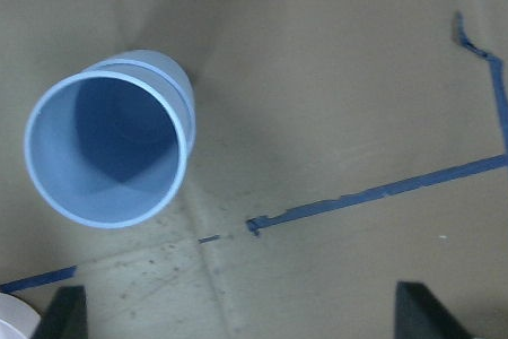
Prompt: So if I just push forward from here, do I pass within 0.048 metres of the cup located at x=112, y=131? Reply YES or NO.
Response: NO

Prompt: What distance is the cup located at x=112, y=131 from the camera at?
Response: 0.373 metres from the camera.

